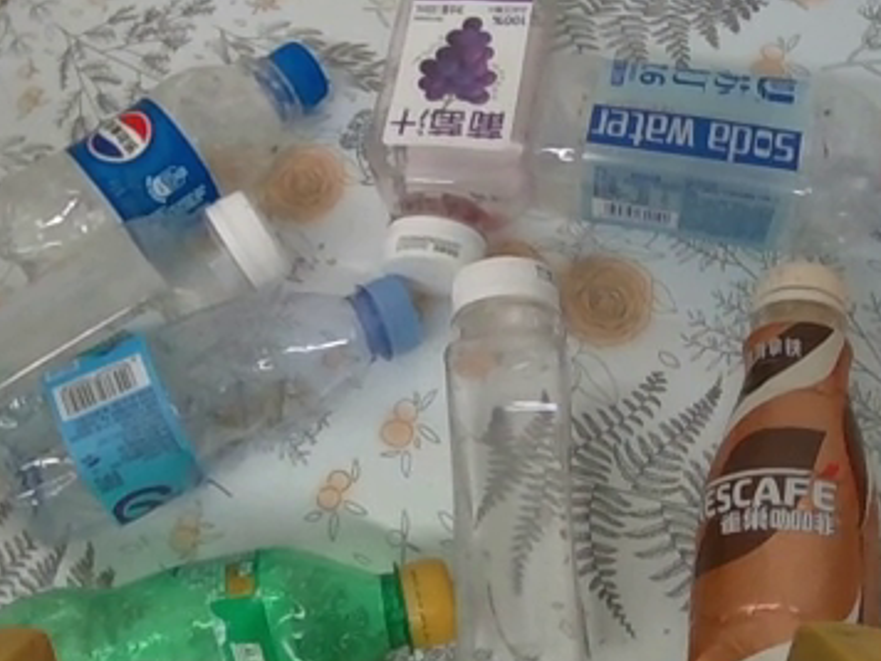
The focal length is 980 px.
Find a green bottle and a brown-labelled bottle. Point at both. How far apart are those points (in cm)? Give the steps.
Green bottle: at (219, 649), depth ≈ 31.3 cm
Brown-labelled bottle: at (790, 555), depth ≈ 28.9 cm
Offset in the image plane ≈ 17.9 cm
Depth offset = 31.3 − 28.9 = 2.4 cm
Total distance = √(offset in the image plane² + depth offset²) = √(17.9² + 2.4²) = 18.1 cm
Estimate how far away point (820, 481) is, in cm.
29.9
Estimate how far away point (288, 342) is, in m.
0.38
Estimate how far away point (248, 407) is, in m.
0.37
